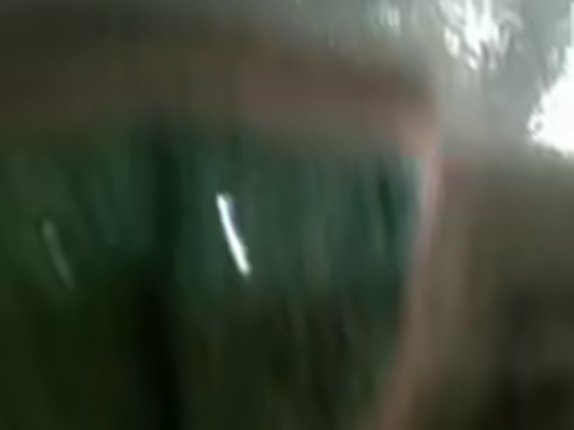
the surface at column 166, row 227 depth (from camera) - 8.0 cm
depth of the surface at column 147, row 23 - 7.9 cm
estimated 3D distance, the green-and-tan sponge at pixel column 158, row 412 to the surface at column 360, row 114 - 3.3 cm
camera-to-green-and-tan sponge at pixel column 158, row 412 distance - 8.2 cm
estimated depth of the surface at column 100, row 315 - 8.0 cm
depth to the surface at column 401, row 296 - 8.3 cm
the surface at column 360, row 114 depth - 8.1 cm
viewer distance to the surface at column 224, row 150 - 8.0 cm
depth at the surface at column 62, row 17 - 7.8 cm
